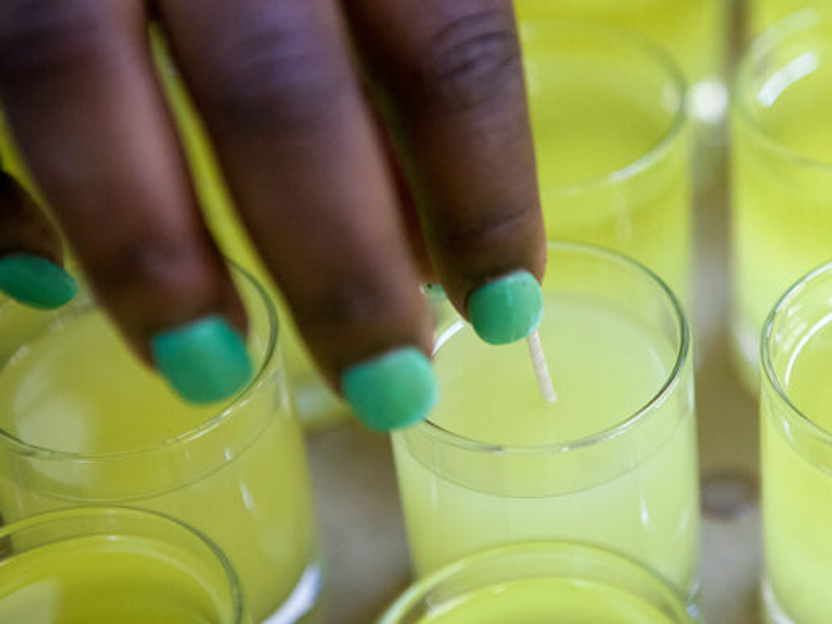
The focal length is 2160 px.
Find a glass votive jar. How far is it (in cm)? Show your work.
Location: (563, 439)
Opposite edges: (415, 568), (682, 316)
Size in the image = sqrt((682 - 415)**2 + (568 - 316)**2) = 367 px
Physical size ~ 6.2 cm
Depth = focal length * physical size / size in the image = 2160 * 6.2 / 367 = 36.5 cm
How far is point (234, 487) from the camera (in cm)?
36.2
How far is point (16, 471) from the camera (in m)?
0.36
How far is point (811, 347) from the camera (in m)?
0.37
